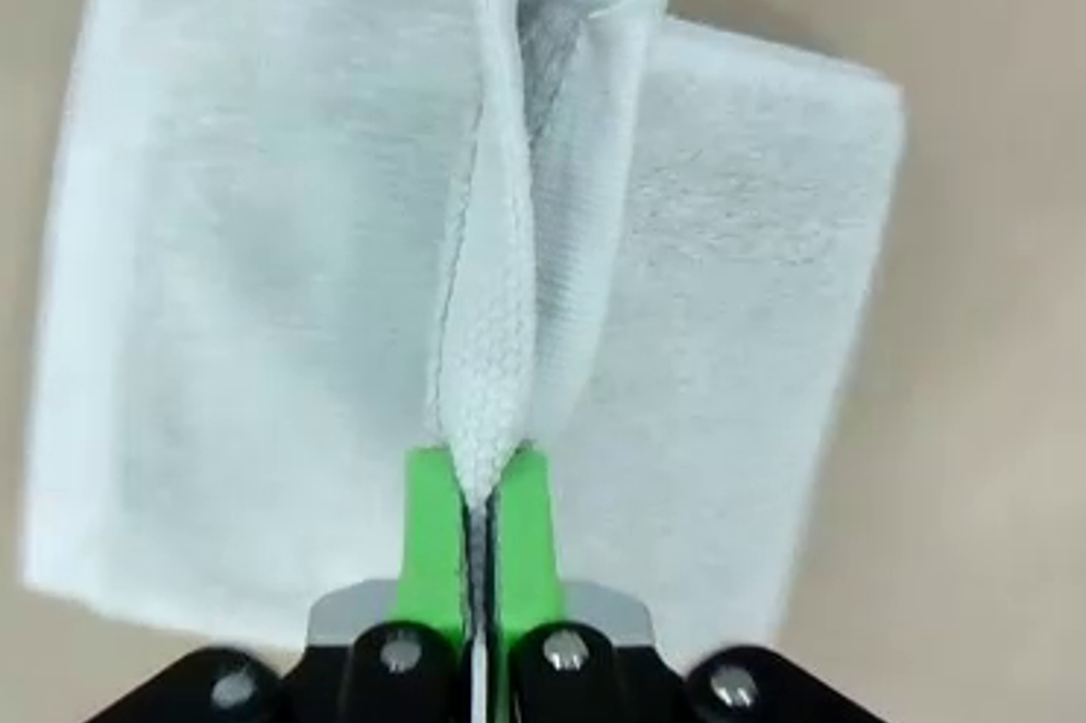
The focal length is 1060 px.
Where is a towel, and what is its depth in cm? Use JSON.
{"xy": [279, 92], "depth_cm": 24.3}
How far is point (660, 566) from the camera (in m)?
0.272
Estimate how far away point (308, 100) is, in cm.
24.4
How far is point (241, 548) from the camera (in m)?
0.266
